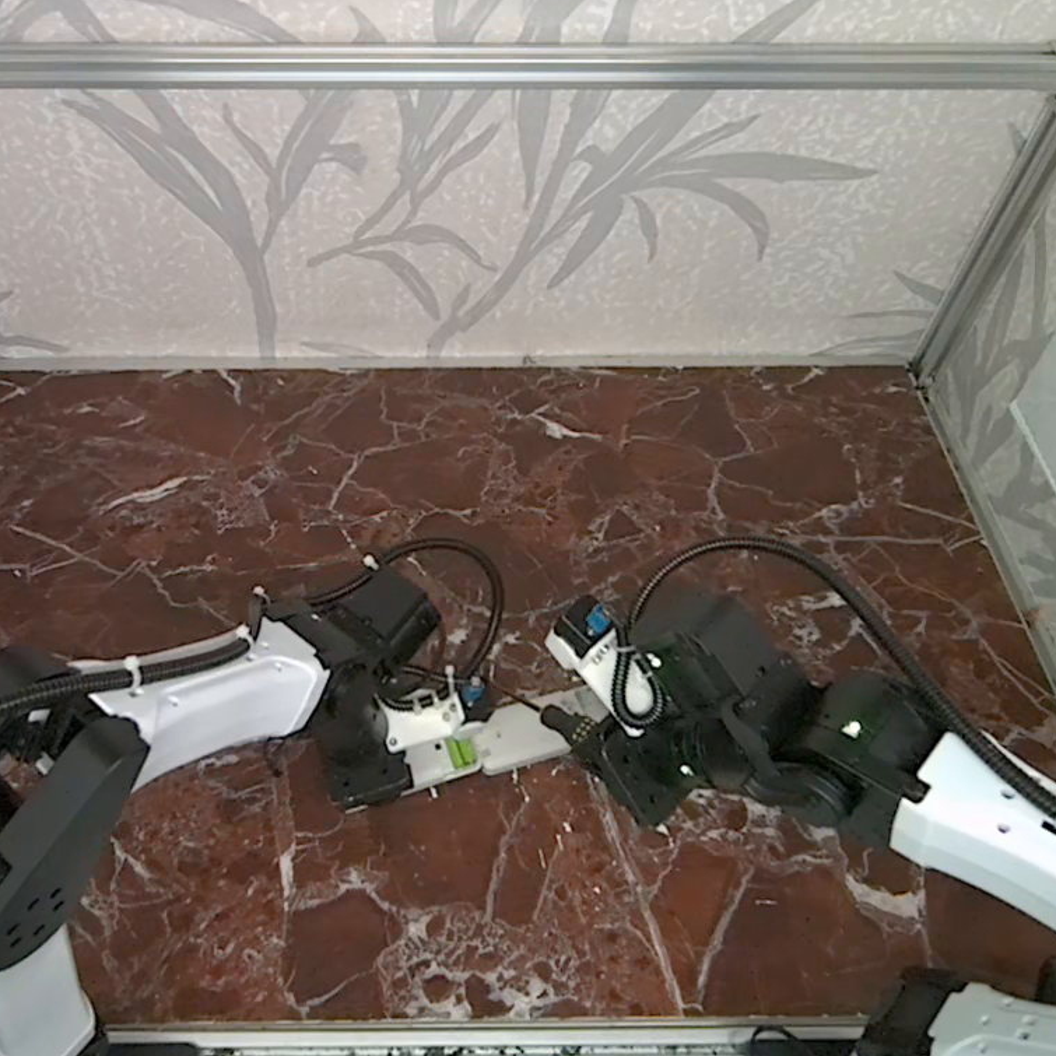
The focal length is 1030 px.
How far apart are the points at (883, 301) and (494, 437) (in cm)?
50.0
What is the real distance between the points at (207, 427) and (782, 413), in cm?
67.6
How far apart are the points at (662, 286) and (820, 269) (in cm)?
18.2
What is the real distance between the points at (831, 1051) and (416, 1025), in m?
0.311
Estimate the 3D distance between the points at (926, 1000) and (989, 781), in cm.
25.9
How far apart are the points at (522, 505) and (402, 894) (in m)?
0.429
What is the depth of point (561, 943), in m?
0.833
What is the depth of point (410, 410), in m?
1.214
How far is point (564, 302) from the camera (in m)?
1.235
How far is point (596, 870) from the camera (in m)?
0.870
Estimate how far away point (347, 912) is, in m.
0.850
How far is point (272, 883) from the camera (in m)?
0.863
